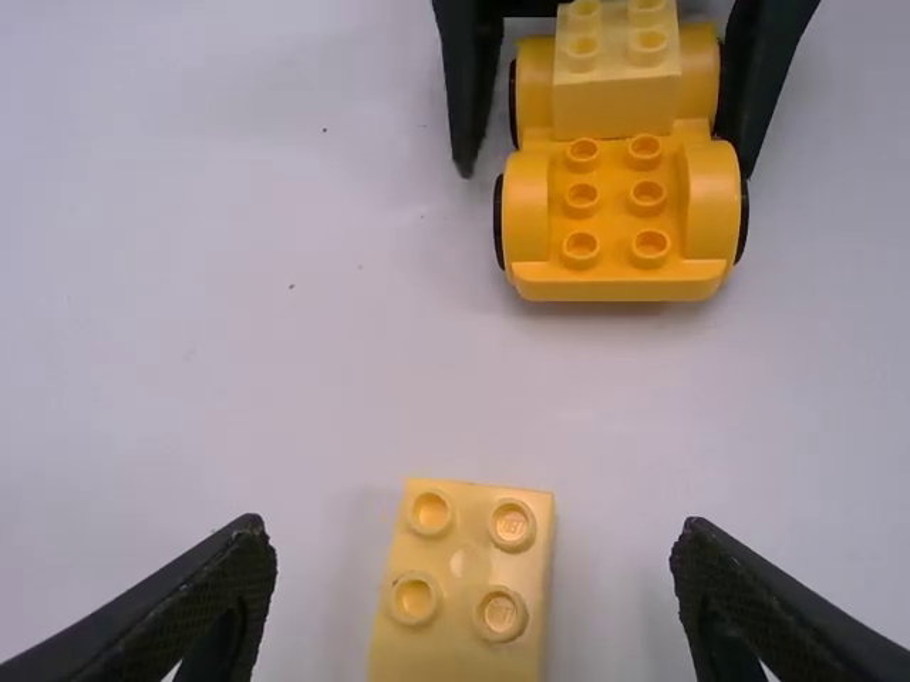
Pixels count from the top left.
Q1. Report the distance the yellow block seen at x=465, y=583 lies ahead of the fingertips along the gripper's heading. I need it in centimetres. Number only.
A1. 0.6

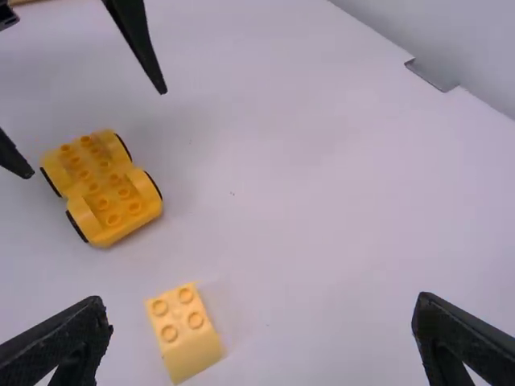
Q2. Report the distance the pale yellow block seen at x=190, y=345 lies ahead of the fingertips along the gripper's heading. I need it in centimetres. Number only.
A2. 5.2

